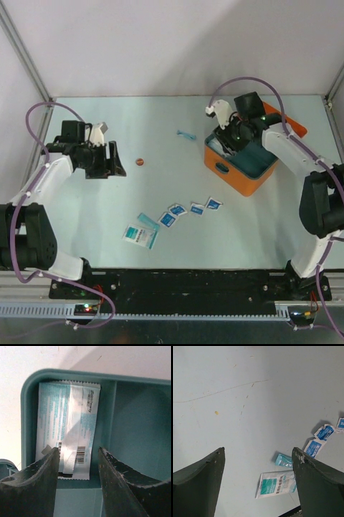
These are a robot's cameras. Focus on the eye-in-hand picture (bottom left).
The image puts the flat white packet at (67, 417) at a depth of 6 in.
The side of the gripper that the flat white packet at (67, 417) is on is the left.
